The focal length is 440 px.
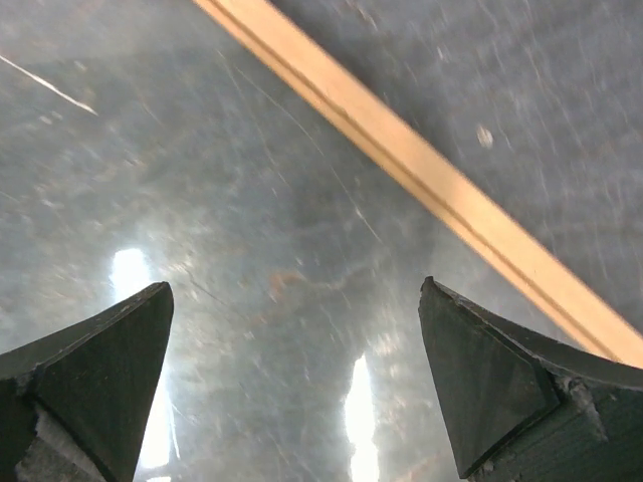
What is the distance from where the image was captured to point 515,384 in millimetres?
85

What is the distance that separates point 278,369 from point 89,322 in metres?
0.152

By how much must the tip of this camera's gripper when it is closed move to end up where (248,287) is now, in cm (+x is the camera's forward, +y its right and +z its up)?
(8.5, -3.0, -0.8)

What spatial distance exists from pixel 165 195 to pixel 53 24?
4.10 inches

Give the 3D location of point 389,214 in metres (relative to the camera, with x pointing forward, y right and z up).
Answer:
(0.223, 0.034, 0.014)

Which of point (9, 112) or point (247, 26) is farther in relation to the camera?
point (9, 112)

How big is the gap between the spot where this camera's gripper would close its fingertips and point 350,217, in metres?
0.084

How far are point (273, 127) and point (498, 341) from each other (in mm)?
161

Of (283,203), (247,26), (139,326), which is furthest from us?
(283,203)

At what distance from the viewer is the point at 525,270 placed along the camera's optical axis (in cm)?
21.3

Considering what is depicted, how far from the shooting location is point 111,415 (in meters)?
0.097

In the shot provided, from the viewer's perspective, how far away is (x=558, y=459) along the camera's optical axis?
7.2cm

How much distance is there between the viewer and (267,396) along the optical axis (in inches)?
9.61

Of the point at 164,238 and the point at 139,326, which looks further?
the point at 164,238

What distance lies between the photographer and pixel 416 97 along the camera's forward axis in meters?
0.213

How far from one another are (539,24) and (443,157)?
0.238 ft

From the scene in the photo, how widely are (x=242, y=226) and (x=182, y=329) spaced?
6.9 cm

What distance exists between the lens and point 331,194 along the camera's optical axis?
0.223m

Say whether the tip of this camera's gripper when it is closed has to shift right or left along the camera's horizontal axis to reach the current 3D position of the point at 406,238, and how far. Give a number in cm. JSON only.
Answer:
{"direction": "right", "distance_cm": 5.3}

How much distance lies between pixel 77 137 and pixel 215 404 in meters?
0.167

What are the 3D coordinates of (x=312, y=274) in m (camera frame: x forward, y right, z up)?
(0.231, -0.005, -0.018)

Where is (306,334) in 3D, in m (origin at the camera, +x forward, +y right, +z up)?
(0.236, -0.008, -0.051)

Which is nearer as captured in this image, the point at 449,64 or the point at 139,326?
the point at 139,326

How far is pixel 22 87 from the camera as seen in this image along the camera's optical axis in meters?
0.223

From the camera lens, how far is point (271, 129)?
0.219 m

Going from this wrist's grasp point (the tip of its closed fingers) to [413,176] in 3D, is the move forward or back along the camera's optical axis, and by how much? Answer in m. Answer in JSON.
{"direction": "forward", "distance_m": 0.062}

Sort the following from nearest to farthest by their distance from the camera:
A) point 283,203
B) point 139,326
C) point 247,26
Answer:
1. point 139,326
2. point 247,26
3. point 283,203
